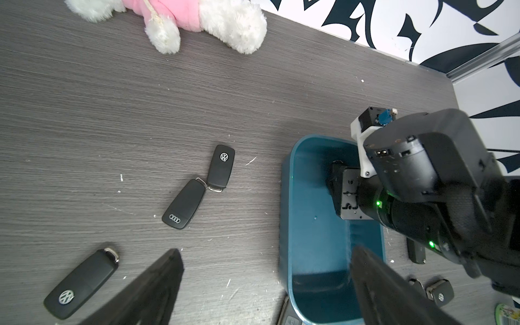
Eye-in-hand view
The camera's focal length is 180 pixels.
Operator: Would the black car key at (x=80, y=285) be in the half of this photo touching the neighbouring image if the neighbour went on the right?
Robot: No.
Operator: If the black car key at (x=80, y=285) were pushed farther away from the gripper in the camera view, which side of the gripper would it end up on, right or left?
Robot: Left.
